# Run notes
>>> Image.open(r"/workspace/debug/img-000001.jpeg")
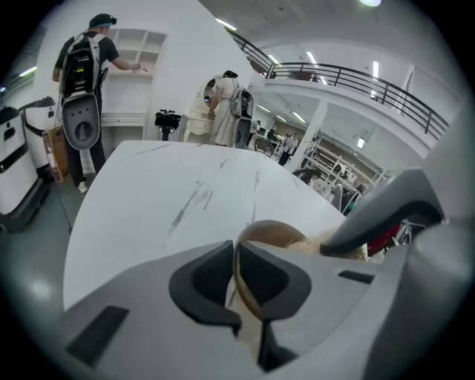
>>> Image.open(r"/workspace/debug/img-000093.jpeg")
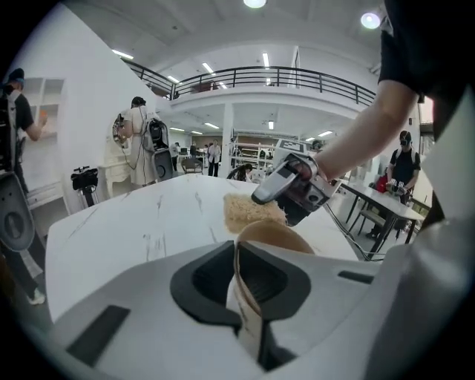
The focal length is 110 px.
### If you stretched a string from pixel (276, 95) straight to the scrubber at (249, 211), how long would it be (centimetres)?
Around 365.6 centimetres

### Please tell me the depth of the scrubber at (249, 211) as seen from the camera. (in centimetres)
Around 14.3 centimetres

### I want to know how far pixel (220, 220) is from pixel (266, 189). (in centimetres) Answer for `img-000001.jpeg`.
Around 18.4 centimetres

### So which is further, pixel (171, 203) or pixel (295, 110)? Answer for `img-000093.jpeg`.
Pixel (295, 110)

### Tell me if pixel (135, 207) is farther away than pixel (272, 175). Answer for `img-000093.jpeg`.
Yes

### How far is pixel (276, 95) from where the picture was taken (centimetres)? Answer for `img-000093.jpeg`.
Around 248.4 centimetres

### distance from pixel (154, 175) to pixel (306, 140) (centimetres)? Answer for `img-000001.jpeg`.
Around 356.7 centimetres

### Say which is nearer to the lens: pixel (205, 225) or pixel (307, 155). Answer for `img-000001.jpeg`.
Pixel (205, 225)

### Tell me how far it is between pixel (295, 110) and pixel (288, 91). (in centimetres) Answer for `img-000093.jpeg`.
Around 73.9 centimetres

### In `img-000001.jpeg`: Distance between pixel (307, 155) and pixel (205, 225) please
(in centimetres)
Around 382.4 centimetres

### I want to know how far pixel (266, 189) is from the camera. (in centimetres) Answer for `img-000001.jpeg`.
Around 31.3 centimetres

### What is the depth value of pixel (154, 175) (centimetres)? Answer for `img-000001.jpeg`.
Around 21.0 centimetres

